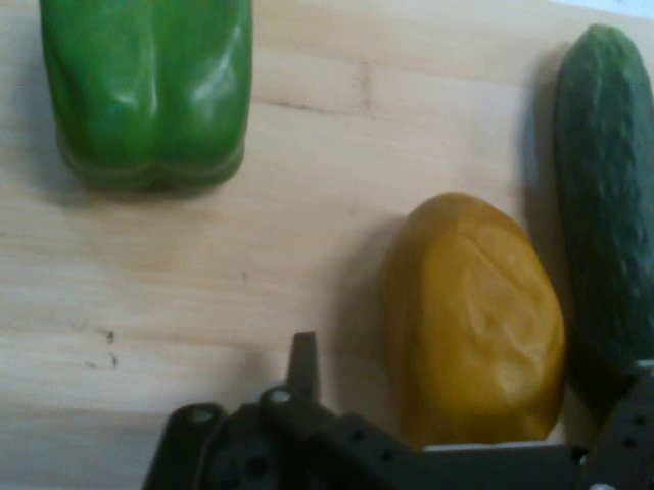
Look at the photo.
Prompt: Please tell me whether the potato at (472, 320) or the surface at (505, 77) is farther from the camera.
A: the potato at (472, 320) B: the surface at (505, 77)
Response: B: the surface at (505, 77)

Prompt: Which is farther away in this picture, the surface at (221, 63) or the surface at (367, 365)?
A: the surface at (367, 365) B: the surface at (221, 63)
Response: A: the surface at (367, 365)

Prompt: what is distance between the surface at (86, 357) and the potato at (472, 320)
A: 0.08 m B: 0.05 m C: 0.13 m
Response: C: 0.13 m

